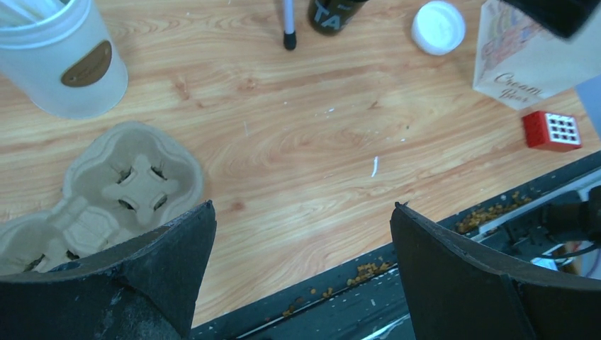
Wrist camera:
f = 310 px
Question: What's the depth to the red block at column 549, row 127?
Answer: approximately 0.550 metres

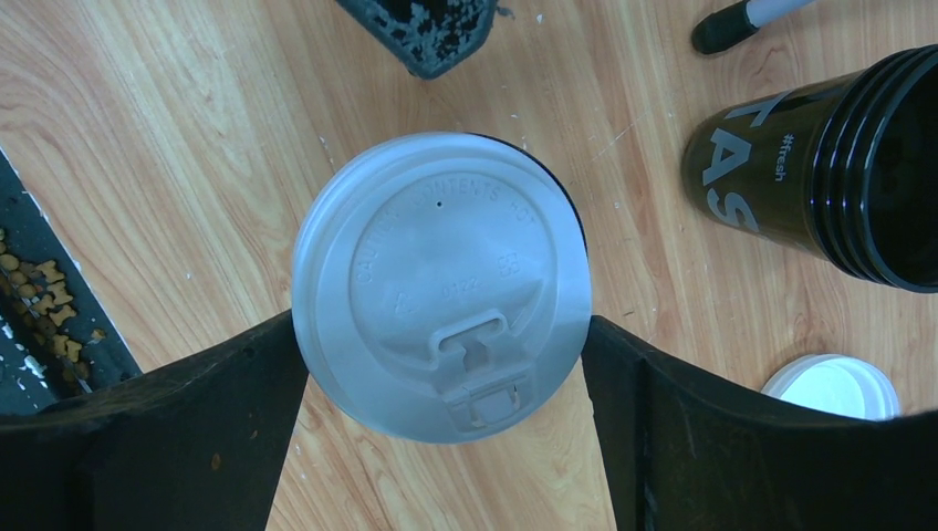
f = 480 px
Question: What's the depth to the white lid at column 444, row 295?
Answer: approximately 0.127 metres

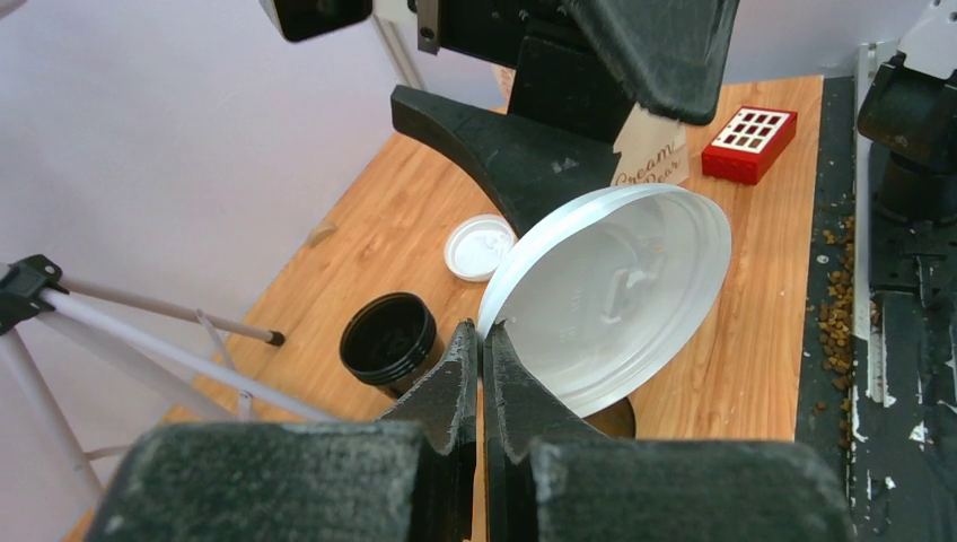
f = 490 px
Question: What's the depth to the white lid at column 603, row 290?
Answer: approximately 0.160 metres

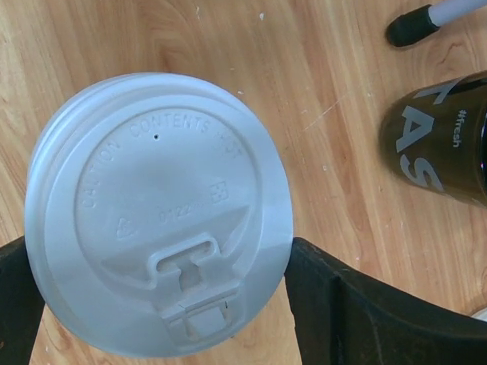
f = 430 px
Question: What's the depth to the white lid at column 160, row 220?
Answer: approximately 0.124 metres

